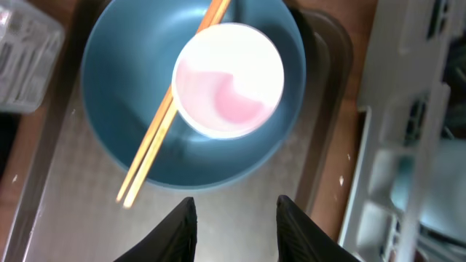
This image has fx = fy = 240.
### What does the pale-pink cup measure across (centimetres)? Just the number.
7.5

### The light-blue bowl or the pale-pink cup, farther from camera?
light-blue bowl

